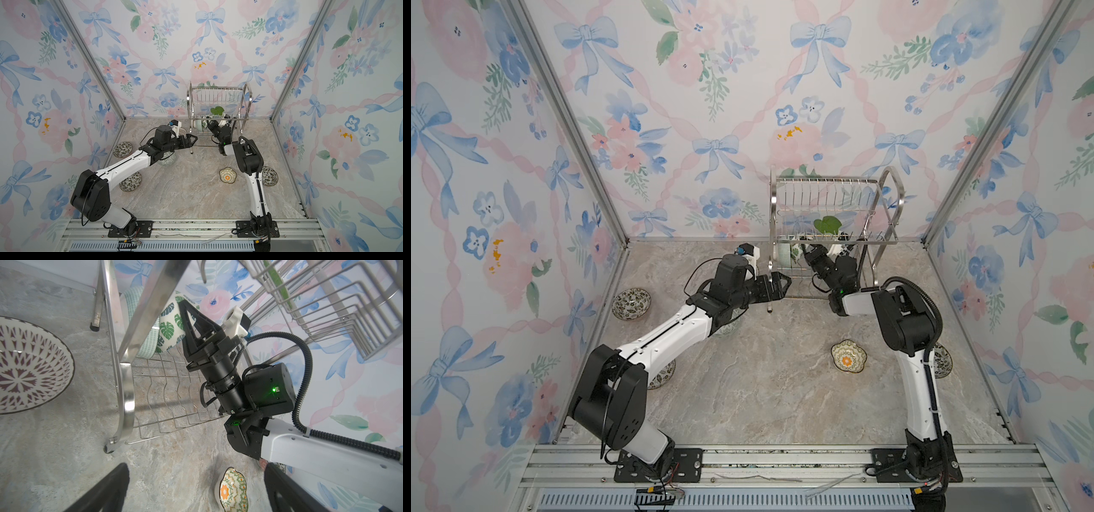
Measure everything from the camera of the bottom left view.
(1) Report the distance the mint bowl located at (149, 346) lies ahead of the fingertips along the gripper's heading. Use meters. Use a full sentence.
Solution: The approach-axis offset between the TCP and the mint bowl located at (149, 346) is 0.17 meters.
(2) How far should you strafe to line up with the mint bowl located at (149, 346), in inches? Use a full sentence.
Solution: I need to move sideways to line up with the mint bowl located at (149, 346), and the move is 3 inches to the left.
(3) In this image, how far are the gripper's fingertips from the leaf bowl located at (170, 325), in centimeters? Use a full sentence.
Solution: Distance from the claw tips to the leaf bowl located at (170, 325) is estimated at 21 centimeters.
